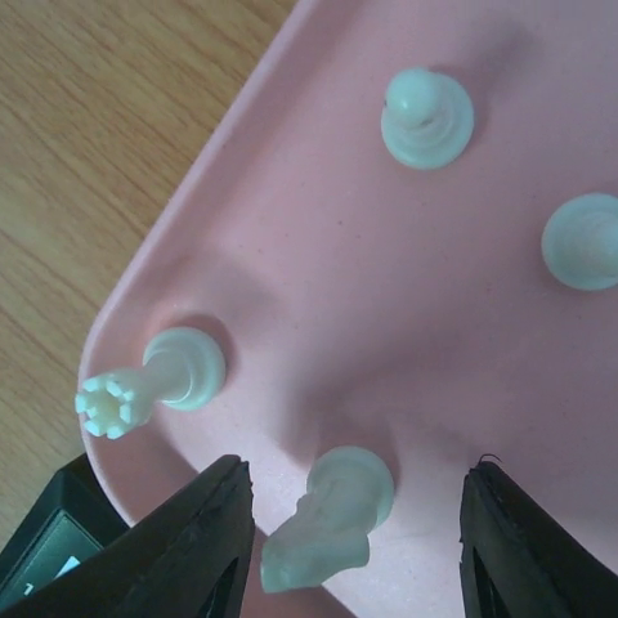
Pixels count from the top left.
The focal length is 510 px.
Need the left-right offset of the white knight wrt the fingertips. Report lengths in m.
0.005 m left.
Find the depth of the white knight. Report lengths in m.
0.086 m.
